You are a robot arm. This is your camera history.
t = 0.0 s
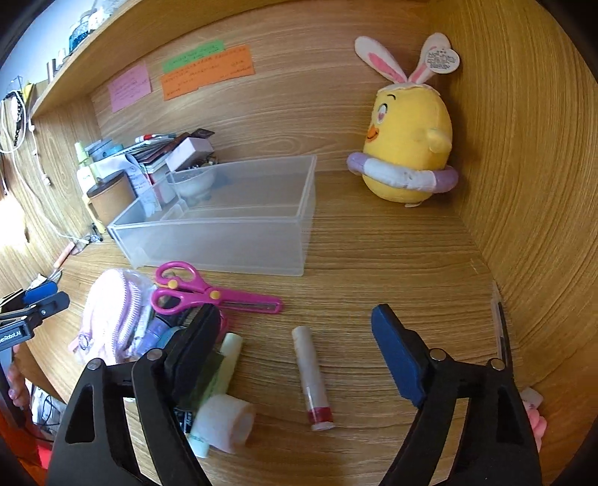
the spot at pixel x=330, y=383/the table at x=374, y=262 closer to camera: the spot at pixel x=330, y=383
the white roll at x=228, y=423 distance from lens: 10.1 cm
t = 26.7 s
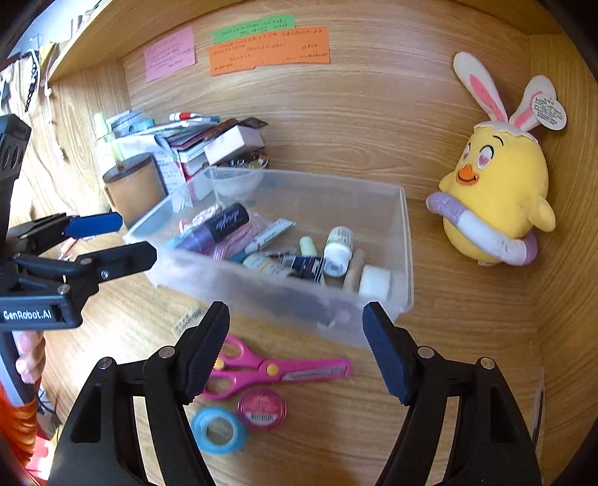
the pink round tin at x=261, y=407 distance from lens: 13.6 cm
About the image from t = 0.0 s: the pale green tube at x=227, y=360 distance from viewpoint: 15.4 cm
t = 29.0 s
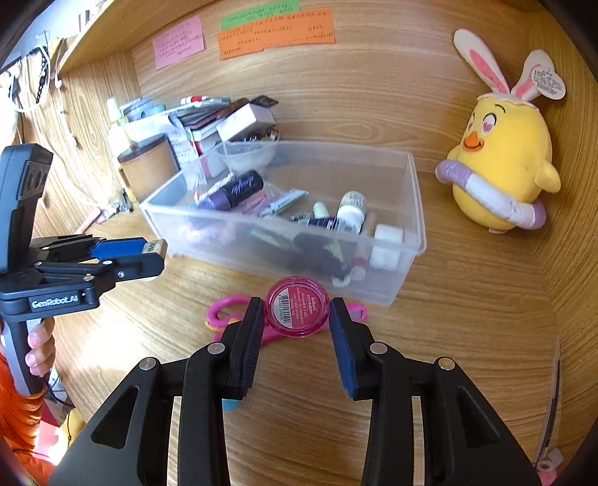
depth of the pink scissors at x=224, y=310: 19.5 cm
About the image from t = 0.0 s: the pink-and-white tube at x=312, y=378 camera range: 14.4 cm
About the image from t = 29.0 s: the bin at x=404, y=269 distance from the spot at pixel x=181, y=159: 38.5 cm
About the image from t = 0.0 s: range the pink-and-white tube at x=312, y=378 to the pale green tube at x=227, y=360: 6.4 cm
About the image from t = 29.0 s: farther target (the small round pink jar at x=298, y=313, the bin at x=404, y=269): the bin
